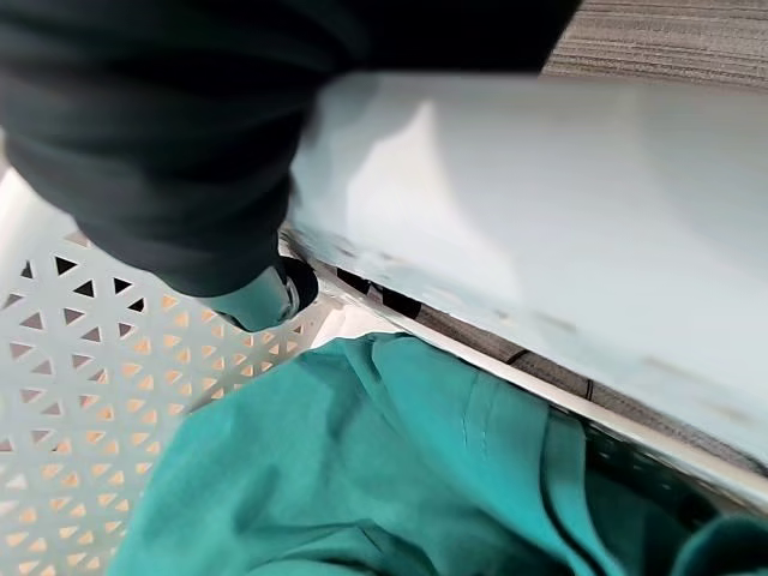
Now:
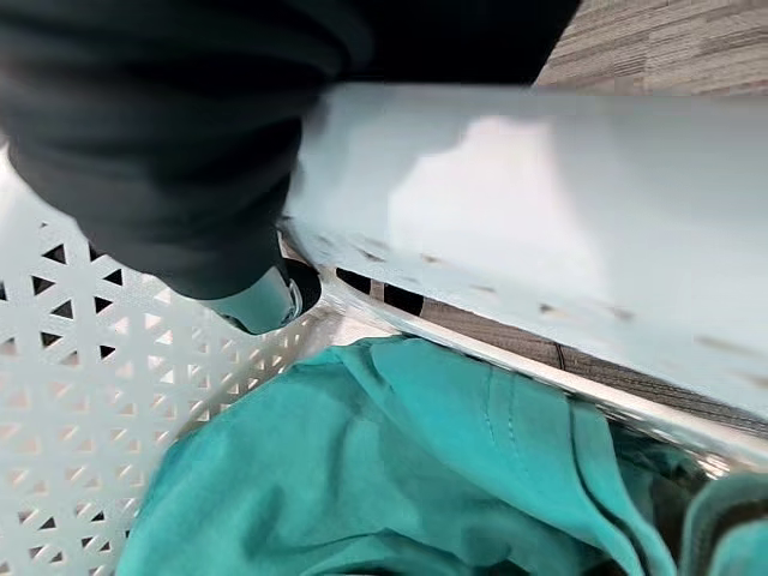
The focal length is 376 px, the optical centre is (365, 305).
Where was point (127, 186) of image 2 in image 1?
on the gripper
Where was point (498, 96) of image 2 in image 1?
moved
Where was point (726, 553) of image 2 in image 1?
out of view
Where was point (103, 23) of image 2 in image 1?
on the gripper
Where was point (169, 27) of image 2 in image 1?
on the gripper
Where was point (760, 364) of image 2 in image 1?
on the gripper
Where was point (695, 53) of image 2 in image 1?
out of view
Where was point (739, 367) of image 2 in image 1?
on the gripper
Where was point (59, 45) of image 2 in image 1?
on the gripper
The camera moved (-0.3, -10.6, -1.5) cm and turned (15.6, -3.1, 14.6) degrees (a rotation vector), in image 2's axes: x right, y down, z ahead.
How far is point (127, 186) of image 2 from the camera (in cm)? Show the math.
Same point in image 1: it moves with the camera, so can't triangulate
Depth by eye ≈ 5.4 cm
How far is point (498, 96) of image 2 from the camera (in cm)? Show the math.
Same point in image 1: it moved, so can't triangulate
Depth by eye ≈ 5.3 cm
